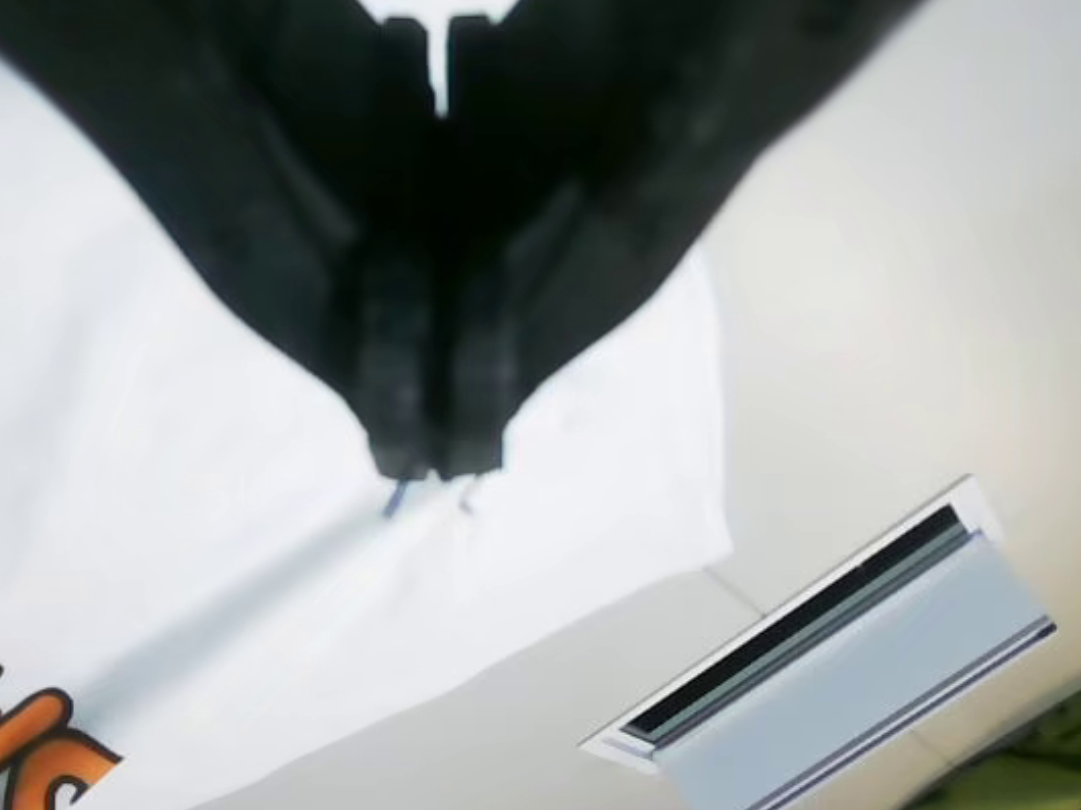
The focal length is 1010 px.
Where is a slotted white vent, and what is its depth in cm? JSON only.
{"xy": [831, 670], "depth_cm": 64.6}
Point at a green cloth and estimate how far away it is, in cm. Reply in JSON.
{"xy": [1053, 782], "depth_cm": 89.1}
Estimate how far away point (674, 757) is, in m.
0.66
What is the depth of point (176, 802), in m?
0.43
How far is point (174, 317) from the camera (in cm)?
26.5
